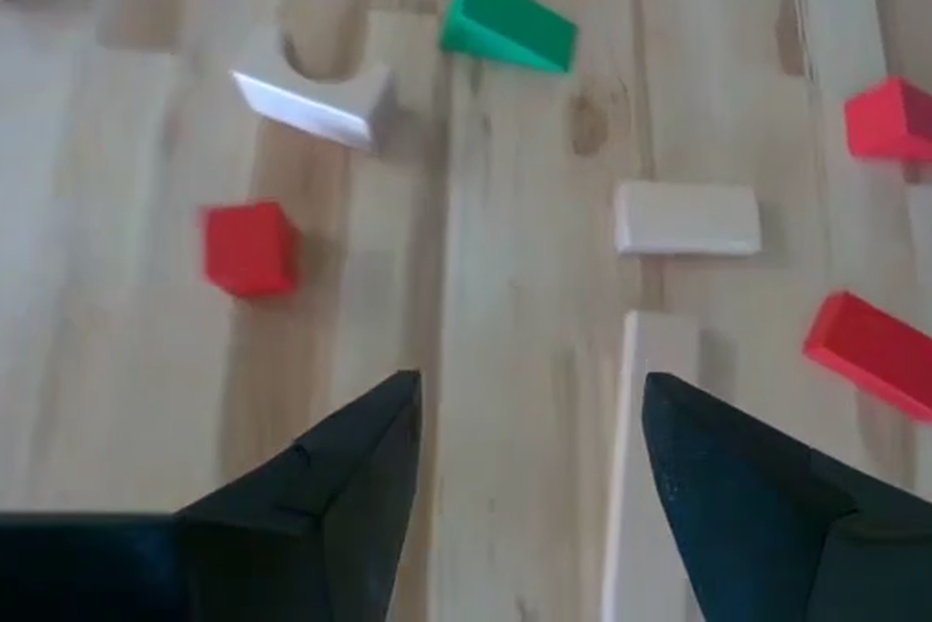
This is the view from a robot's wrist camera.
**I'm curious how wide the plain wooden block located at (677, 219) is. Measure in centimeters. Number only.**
3.0

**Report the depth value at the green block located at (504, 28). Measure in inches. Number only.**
10.8

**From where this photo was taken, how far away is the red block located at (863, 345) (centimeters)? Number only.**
24.7

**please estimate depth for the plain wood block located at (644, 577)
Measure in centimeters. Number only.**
23.3

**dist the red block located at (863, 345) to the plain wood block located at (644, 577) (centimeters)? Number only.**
13.3

